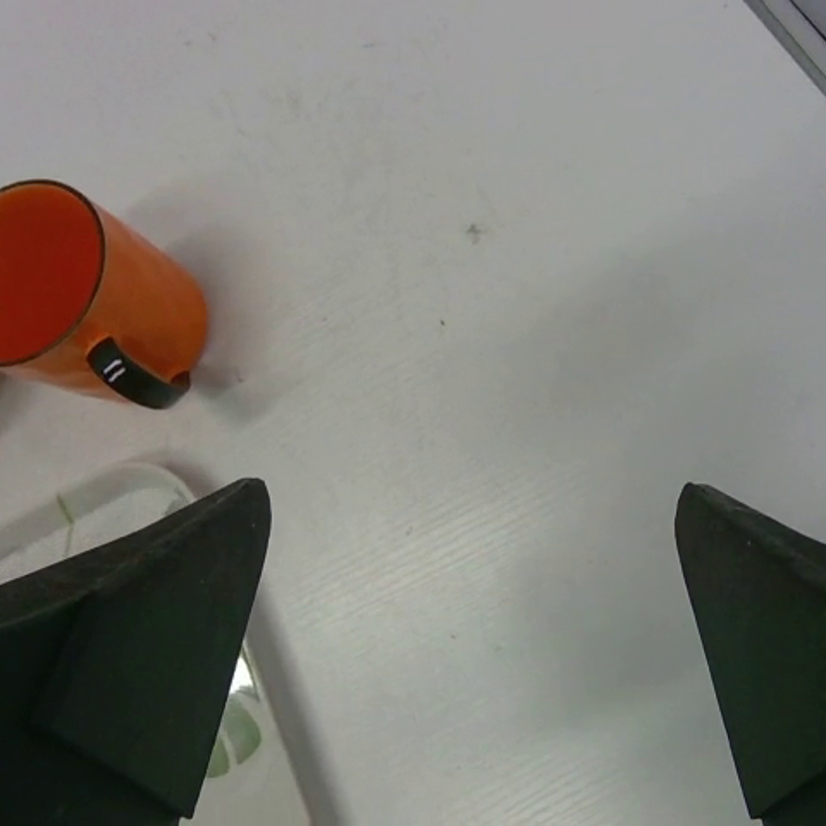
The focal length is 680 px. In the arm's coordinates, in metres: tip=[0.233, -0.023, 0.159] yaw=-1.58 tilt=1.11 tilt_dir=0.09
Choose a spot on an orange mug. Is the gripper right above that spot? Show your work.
Orange mug: pixel (54, 293)
Spot straight below the gripper: (548, 533)
Gap right in the picture ~ -0.212 m
Gap up in the picture ~ 0.102 m
Picture right, in the arm's axes = (cos(yaw), sin(yaw)) = (cos(-1.58), sin(-1.58)) = (-0.009, -1.000)
Picture up, in the arm's axes = (-sin(yaw), cos(yaw)) = (1.000, -0.009)
Move = gap right * picture right + gap up * picture up = -0.212 * (-0.009, -1.000) + 0.102 * (1.000, -0.009) = (0.104, 0.211) m
Goal = tip + move = (0.233, -0.023) + (0.104, 0.211) = (0.337, 0.188) m
Length of the move = sqrt(0.104**2 + 0.211**2) = 0.235 m
Lined up (within 0.02 m)? 0.235 >= 0.02, so no
